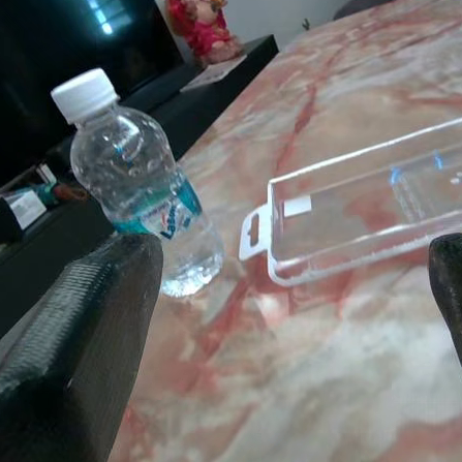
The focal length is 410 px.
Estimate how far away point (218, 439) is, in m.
0.164
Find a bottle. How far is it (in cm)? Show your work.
Location: (122, 160)
Endpoints: (65, 83), (213, 276)
Apparent span = √((213 - 65)² + (276 - 83)²) = 243 px
True span ≈ 13.1 cm
Depth = focal length · true span / apparent span = 410 · 13.1 / 243 = 22.1 cm
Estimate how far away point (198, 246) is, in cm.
23.9
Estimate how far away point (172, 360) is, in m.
0.209
